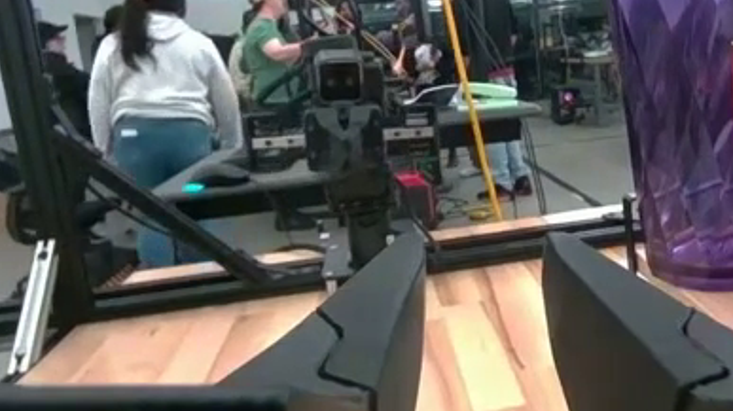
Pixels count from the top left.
Find a tumbler. Give the pixel, then the depth in millimetres. Answer: column 696, row 108, 286 mm
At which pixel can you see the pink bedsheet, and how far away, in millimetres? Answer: The camera can't see the pink bedsheet from here.
